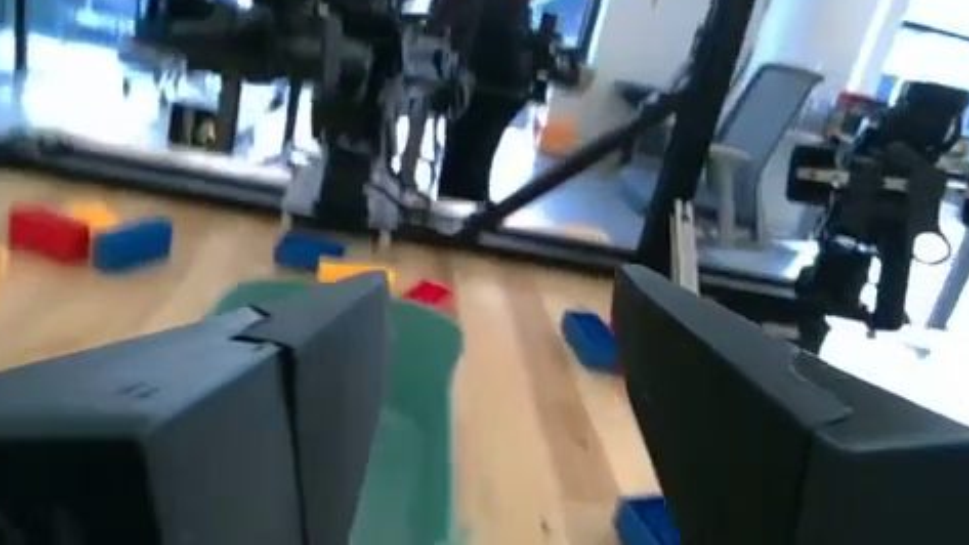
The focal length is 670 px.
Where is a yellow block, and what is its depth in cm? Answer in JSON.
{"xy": [87, 210], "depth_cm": 59.7}
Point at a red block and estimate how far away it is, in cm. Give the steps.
Location: (46, 234)
Edges: (9, 223), (88, 244)
Apparent span = √((88 - 9)² + (244 - 223)²) = 82 px
Real span ≈ 6.8 cm
Depth = focal length · real span / apparent span = 670 · 6.8 / 82 = 55.6 cm
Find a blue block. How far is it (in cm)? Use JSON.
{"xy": [586, 332], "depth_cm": 58.4}
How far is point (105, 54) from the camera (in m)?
3.812
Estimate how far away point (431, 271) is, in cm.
68.2
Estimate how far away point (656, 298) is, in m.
0.090
